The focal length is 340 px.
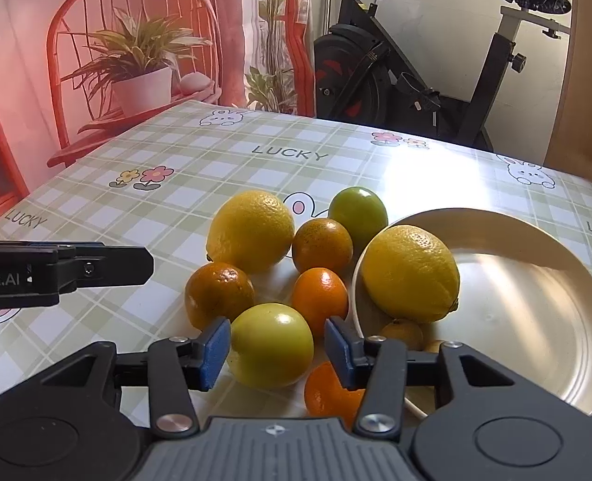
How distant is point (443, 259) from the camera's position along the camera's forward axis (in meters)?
0.18

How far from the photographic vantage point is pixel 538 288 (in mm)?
214

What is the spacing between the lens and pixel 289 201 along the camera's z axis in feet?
1.05

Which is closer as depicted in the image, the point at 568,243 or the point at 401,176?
the point at 568,243

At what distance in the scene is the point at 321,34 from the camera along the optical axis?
48.51 inches

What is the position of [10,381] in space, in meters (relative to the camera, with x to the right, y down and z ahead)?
(-0.199, 0.101, 0.167)

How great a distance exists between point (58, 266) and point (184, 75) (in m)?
0.70

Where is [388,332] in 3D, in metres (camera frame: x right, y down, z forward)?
(0.049, 0.049, 0.175)

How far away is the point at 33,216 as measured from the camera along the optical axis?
12.77 inches

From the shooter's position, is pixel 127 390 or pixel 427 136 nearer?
pixel 127 390

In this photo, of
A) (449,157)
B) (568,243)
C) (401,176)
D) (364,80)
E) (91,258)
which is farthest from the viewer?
(364,80)

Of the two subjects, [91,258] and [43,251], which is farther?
[91,258]

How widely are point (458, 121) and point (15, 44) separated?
112.1 cm

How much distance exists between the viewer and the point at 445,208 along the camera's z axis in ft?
0.84

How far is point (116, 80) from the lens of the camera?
1.889 ft

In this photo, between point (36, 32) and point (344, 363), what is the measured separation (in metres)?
0.70

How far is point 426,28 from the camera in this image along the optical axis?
109.1cm

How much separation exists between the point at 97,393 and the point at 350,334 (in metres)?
0.08

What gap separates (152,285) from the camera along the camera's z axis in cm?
24.2

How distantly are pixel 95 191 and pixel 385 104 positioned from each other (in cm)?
101.4

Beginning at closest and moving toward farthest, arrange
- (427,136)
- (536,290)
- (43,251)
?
(43,251) < (536,290) < (427,136)

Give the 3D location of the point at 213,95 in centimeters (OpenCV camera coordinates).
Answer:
(-19.4, -34.7, 76.1)

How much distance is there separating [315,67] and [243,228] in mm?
1217
